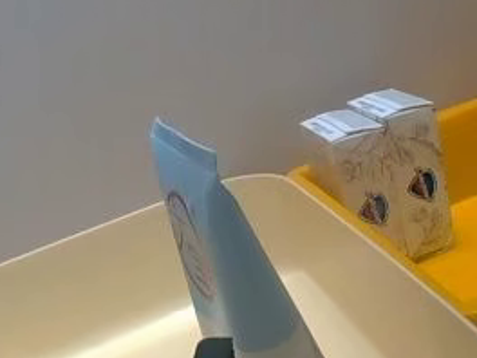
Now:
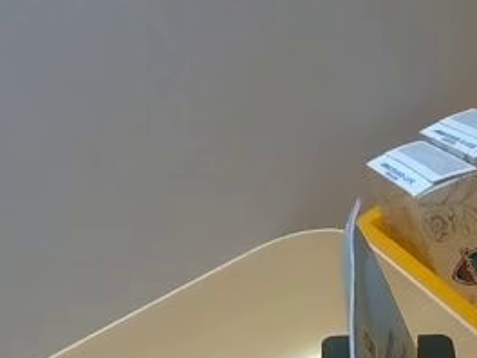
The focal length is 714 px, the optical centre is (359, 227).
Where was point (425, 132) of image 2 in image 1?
[351, 103]
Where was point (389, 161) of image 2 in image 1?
[317, 121]
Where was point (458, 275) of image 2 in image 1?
[362, 214]
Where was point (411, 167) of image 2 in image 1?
[332, 123]
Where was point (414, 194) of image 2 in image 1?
[331, 141]
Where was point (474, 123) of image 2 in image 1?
[389, 97]
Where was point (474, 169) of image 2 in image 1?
[381, 126]
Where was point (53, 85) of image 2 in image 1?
[49, 28]
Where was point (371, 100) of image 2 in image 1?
[310, 75]
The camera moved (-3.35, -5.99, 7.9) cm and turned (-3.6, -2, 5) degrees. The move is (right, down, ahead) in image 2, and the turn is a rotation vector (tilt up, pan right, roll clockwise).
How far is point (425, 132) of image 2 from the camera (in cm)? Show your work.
Match in image 1: (351, 103)
Lens distortion: small
Without the rotation = (351, 103) rotated by (3.6, 2, -5) degrees = (363, 56)
Parallax in y = 56 - 132 = -76 px
Pixels from centre = 56 - 227 = -171 px
Depth = (focal length · move down - pixels from centre · move ahead) / parallax = (714 · (-5.99) - (-171) · 7.9) / (-76) = (-4276.86 - (-1350.9)) / (-76) = -2925.96 / (-76) = 38.5 cm
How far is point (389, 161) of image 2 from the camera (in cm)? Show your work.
Match in image 1: (317, 121)
Lens distortion: small
Without the rotation = (317, 121) rotated by (3.6, 2, -5) degrees = (330, 78)
Parallax in y = 78 - 161 = -83 px
Pixels from centre = 78 - 227 = -149 px
Depth = (focal length · move down - pixels from centre · move ahead) / parallax = (714 · (-5.99) - (-149) · 7.9) / (-83) = (-4276.86 - (-1177.1)) / (-83) = -3099.76 / (-83) = 37.3 cm
